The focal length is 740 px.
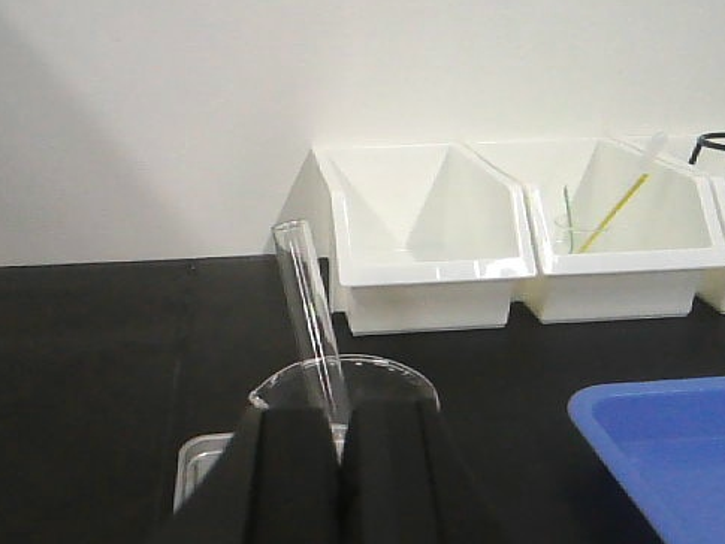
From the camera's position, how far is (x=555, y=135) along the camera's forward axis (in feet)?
2.57

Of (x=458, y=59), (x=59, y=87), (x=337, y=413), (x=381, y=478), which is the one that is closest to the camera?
(x=381, y=478)

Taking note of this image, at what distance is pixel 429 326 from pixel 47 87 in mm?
422

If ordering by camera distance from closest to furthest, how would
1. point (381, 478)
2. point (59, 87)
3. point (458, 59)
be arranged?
point (381, 478) → point (59, 87) → point (458, 59)

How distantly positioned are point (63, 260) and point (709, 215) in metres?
0.60

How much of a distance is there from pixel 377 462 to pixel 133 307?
0.59 metres

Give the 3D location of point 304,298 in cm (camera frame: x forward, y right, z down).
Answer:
(33.4, -2.6, 1.2)

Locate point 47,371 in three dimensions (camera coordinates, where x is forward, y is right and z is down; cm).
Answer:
(53.5, -23.1, 7.3)

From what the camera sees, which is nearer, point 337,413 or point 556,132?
point 337,413

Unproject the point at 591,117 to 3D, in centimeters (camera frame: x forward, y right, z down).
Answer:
(78.2, 23.9, -16.2)

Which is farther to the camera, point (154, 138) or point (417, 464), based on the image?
point (154, 138)

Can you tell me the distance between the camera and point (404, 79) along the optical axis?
736 mm

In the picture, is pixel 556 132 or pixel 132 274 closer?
pixel 132 274

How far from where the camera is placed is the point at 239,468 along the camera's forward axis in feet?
0.30

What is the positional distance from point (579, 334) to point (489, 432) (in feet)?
0.57

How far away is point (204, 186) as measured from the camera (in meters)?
0.74

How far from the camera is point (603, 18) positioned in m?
0.75

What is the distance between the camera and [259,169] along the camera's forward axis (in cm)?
74.3

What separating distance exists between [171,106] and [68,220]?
155 millimetres

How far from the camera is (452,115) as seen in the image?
75.7cm

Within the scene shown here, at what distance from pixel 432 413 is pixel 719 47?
80.2 cm

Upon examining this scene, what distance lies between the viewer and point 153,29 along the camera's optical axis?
2.238 ft

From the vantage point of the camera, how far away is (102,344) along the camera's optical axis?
1.887 feet
